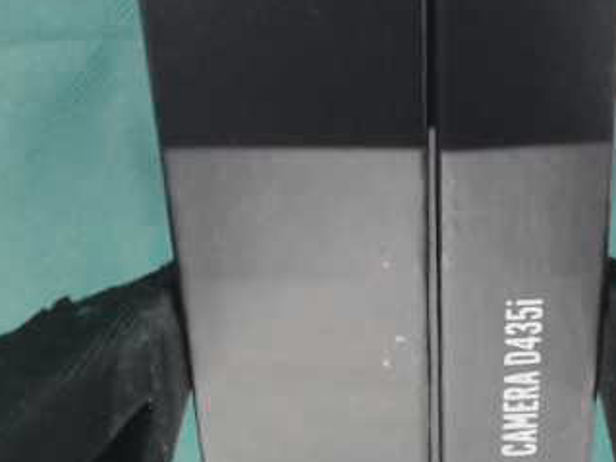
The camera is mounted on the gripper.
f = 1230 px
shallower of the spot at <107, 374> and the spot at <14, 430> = the spot at <14, 430>
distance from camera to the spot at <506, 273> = 0.147 metres
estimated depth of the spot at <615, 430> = 0.147 metres
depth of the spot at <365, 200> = 0.143 metres
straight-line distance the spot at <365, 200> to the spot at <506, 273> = 0.020 metres
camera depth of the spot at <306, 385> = 0.154 metres
